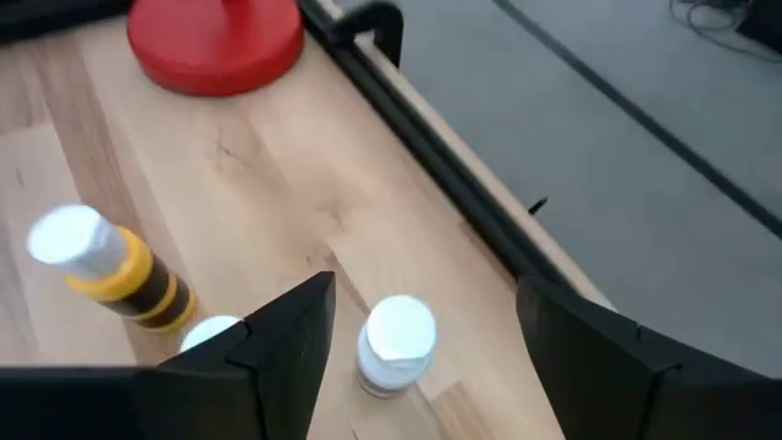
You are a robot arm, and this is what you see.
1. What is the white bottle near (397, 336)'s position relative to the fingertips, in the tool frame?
Left by 0.8 centimeters, then down by 3.7 centimeters, then forward by 3.0 centimeters.
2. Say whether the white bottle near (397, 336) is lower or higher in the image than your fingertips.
Lower.
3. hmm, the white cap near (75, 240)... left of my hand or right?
Left.
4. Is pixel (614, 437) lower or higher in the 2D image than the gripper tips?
Lower.
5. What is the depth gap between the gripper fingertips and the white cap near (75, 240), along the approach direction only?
5.0 centimeters.
